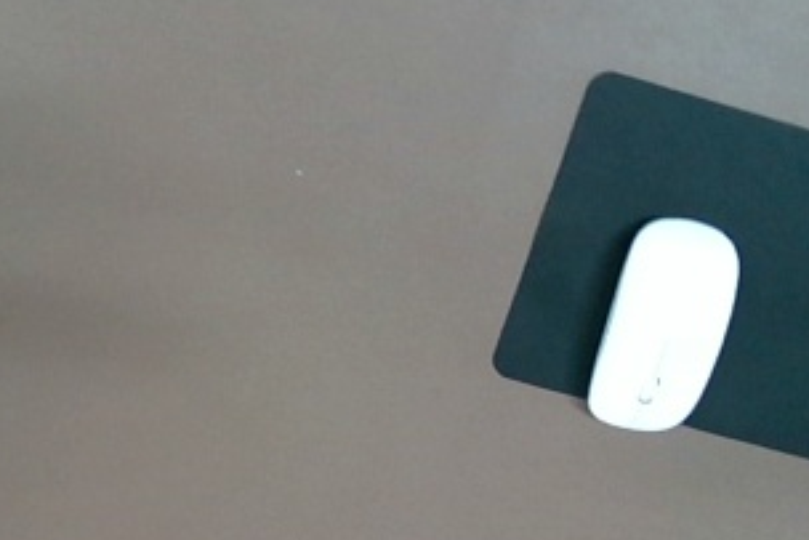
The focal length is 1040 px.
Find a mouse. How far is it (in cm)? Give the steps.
Pixel: (666, 333)
Endpoints: (637, 429), (696, 222)
Span in the image = √((696 - 637)² + (429 - 222)²) = 215 px
Actual span ≈ 10.9 cm
Distance = focal length × actual span / span in the image = 1040 × 10.9 / 215 = 52.7 cm
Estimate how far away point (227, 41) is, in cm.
49.6
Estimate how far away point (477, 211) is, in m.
0.518
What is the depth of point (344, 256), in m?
0.526
